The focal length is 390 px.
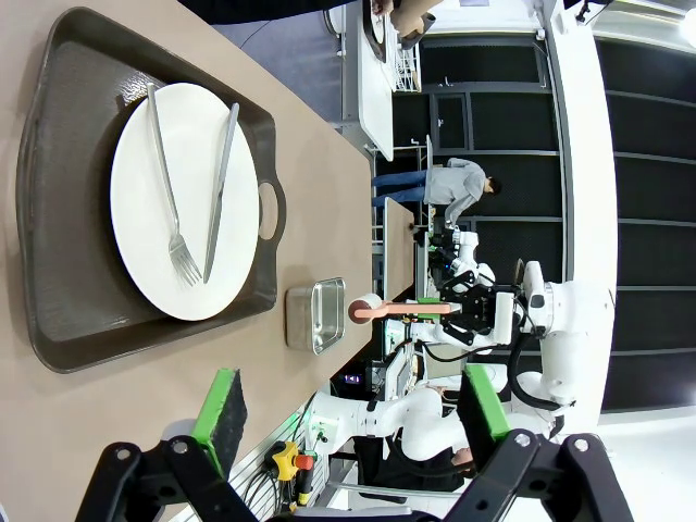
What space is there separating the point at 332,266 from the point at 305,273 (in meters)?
0.160

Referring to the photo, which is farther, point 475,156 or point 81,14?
point 475,156

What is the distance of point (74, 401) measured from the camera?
26.5cm

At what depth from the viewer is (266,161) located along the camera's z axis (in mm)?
559

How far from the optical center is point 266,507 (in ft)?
2.800

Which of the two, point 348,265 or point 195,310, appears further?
point 348,265

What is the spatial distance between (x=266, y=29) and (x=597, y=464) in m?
2.637

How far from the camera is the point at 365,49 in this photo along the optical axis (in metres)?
1.268

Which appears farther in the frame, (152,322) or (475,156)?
(475,156)

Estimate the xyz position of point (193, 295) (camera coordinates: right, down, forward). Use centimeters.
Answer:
(-16.6, 3.0, 40.6)

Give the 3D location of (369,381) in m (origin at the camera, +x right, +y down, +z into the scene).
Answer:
(0.139, 0.690, 2.324)

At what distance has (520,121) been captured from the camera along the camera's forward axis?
434.2 cm

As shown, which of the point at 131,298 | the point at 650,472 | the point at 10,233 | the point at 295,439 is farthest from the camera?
the point at 650,472

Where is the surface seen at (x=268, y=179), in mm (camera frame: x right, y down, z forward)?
(-115, -128, 564)

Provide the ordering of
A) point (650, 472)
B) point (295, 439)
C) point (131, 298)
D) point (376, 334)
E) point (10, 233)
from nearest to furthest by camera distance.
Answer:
point (10, 233) < point (131, 298) < point (295, 439) < point (376, 334) < point (650, 472)

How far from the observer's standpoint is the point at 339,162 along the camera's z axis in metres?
0.970

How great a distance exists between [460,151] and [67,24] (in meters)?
4.910

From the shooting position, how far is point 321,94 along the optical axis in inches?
121.82

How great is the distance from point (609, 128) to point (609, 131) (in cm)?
3.8

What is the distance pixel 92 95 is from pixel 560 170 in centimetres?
495.1

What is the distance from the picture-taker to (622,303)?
151.14 inches

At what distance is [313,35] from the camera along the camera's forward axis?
2.849 metres

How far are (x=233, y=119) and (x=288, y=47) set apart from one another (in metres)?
2.405
